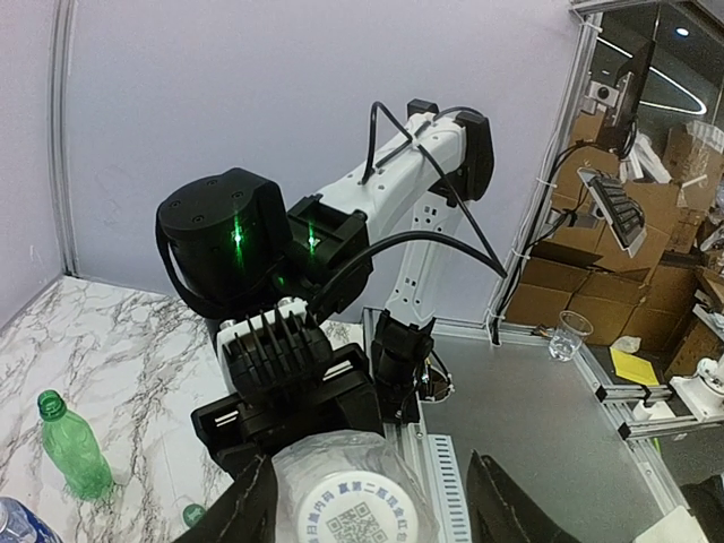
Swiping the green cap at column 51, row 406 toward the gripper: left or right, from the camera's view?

right

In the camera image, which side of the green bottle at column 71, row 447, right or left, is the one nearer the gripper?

right

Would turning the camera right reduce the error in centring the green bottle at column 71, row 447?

no

